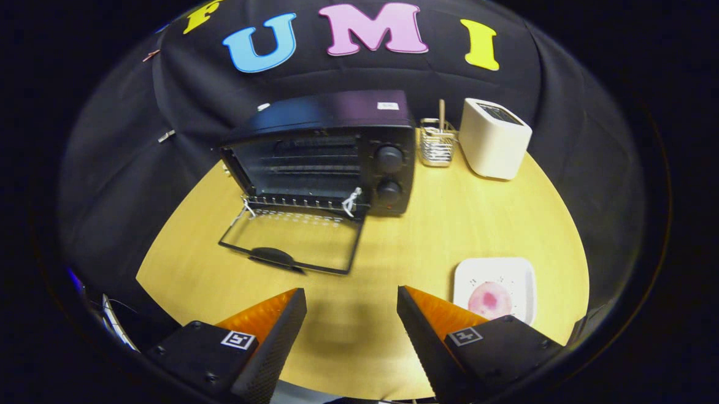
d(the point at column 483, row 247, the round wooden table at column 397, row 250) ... 151 mm
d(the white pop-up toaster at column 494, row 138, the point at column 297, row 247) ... 453 mm
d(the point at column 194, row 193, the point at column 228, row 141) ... 445 mm
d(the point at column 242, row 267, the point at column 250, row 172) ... 216 mm
